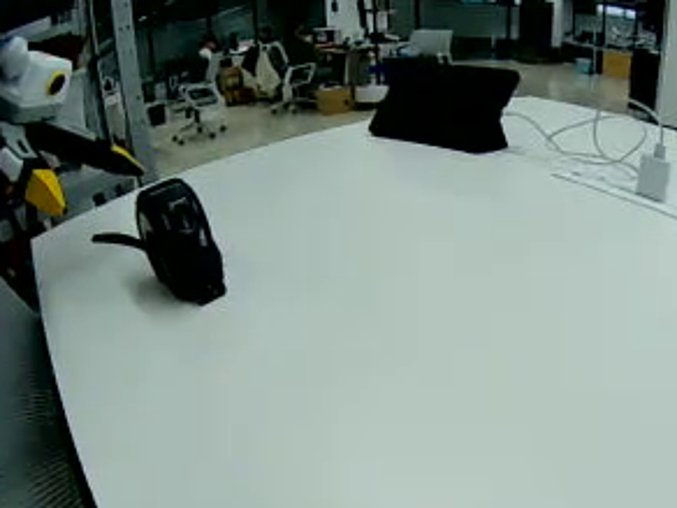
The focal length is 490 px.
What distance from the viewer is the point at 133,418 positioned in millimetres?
269

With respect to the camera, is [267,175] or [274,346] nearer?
[274,346]

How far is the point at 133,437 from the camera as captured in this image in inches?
10.03

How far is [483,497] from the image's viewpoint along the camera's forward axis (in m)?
0.19

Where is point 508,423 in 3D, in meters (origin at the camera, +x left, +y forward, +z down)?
(-0.088, 0.233, 0.086)

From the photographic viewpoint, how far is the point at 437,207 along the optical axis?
50.4 cm

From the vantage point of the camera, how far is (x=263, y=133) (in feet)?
13.90

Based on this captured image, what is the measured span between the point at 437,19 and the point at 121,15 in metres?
5.64

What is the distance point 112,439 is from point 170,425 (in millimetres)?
39

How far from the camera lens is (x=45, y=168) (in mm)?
374

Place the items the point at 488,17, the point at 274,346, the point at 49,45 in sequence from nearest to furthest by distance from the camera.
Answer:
the point at 274,346, the point at 49,45, the point at 488,17

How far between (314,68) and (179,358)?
5.07 meters

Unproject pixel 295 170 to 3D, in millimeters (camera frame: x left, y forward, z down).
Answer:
(60, 678, -117)

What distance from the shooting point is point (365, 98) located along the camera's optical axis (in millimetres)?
4791

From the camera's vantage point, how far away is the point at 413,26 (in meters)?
5.79

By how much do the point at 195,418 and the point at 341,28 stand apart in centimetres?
615.1

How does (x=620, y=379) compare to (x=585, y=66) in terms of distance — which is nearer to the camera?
(x=620, y=379)

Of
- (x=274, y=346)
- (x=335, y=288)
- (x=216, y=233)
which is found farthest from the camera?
(x=216, y=233)

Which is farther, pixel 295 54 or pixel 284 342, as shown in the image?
pixel 295 54

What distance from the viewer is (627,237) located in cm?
41.8

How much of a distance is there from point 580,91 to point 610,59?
1.02 m

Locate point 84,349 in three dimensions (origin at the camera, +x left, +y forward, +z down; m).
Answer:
(0.201, 0.347, 0.064)

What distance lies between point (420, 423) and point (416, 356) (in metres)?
0.06
